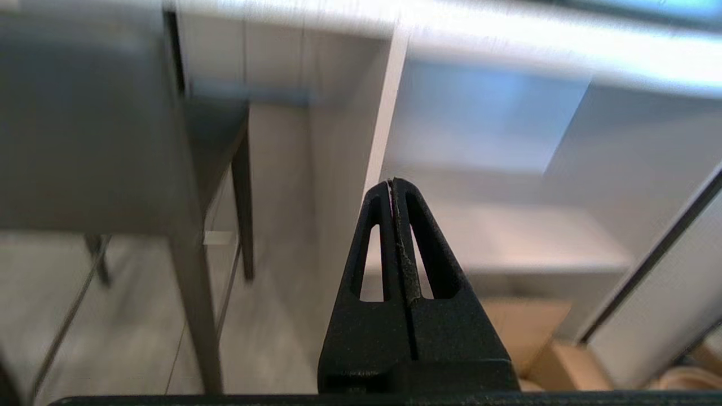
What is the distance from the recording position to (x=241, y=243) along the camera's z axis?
102.6cm

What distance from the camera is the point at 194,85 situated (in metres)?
2.165

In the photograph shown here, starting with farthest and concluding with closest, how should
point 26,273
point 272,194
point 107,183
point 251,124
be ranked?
point 251,124 > point 272,194 > point 26,273 > point 107,183

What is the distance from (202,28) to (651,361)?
2.328m

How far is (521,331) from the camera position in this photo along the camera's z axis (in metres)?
0.809

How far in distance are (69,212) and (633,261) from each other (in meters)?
0.958

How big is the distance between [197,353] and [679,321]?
88.2 centimetres

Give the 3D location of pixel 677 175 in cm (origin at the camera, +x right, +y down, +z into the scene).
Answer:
(58.1, -5.2, 66.3)

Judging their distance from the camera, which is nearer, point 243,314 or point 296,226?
point 243,314

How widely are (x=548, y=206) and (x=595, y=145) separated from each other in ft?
0.591

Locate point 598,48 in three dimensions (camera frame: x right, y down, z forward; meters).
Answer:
(0.288, -0.188, 0.438)

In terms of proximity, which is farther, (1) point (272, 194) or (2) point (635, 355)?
(1) point (272, 194)

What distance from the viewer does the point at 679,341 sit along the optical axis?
0.675m

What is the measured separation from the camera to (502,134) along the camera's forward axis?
0.904m

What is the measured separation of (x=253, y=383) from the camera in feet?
2.898

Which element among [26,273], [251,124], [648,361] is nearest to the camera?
[648,361]

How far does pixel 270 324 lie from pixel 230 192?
26.02 inches

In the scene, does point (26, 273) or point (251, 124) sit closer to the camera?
point (26, 273)

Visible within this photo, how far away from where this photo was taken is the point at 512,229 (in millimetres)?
746

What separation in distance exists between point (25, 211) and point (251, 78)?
194.4 centimetres

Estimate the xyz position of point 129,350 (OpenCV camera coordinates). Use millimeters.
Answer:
(-580, 367, 903)

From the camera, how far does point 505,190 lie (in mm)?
868

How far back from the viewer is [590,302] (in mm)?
841
